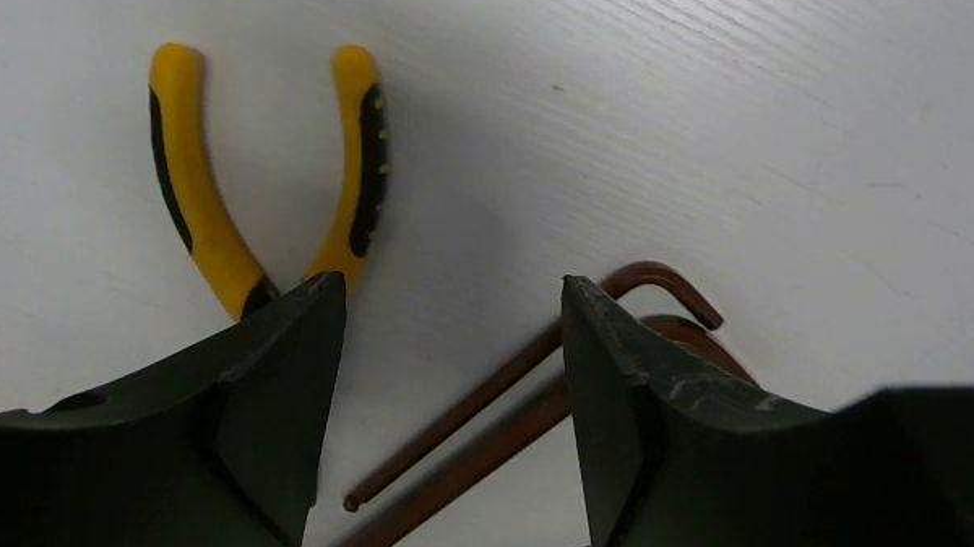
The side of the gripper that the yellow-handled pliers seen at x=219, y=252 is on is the left.
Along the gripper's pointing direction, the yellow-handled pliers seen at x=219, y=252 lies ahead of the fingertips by 3.1 cm.
